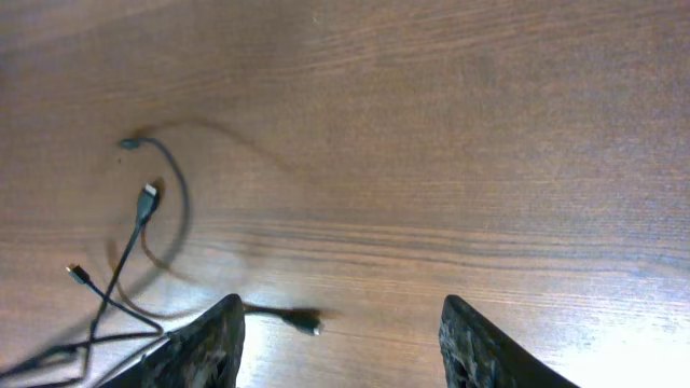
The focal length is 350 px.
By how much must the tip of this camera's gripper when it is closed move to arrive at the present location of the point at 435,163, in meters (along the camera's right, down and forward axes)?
(0.076, -0.059, 0.193)

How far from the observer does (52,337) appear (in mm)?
490

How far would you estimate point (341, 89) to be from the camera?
1.022ft

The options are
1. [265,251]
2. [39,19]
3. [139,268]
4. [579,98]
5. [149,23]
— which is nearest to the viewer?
[579,98]

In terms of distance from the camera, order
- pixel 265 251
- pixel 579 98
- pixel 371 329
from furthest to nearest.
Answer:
1. pixel 265 251
2. pixel 371 329
3. pixel 579 98

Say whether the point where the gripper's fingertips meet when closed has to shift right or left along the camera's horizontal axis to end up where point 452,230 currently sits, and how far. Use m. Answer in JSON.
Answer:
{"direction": "right", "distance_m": 0.090}

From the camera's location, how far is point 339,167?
1.042 ft

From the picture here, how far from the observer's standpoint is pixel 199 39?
363mm

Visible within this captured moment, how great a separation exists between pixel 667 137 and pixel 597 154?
40 mm

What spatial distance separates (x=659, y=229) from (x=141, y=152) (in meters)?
0.48

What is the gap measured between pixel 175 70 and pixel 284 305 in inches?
10.86

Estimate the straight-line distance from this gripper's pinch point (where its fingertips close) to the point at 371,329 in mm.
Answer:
242

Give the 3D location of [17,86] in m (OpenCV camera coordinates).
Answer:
(-0.446, -0.145, 0.477)

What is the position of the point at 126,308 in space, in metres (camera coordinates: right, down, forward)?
(-0.268, 0.145, 0.431)

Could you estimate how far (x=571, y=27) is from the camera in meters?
0.25

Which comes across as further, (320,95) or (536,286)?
(320,95)

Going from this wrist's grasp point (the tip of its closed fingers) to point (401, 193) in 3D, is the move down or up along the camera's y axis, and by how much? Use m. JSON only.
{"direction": "up", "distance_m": 0.034}

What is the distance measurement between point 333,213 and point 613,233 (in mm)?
215

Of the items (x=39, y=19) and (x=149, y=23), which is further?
(x=39, y=19)

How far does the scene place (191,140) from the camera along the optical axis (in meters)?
0.38

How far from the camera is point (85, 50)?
425 millimetres

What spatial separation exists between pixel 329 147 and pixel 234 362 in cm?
24.9

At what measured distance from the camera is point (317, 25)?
1.034 feet

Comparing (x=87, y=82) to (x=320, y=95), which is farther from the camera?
(x=87, y=82)

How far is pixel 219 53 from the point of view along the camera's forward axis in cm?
35.5

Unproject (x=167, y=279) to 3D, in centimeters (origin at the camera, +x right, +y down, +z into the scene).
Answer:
(-20.2, 10.1, 40.3)

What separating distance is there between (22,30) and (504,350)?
2.155 feet
